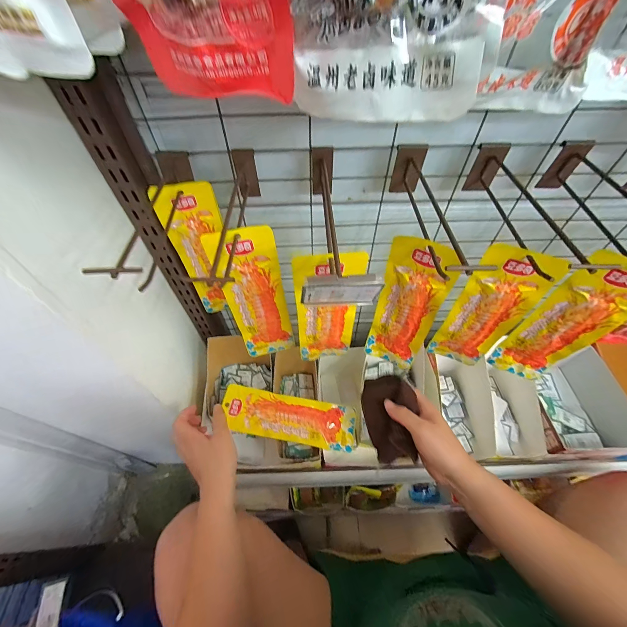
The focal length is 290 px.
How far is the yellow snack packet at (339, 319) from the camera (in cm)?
36.7
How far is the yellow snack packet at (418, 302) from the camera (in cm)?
37.3
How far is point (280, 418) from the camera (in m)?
0.489
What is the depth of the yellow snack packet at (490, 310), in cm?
36.9
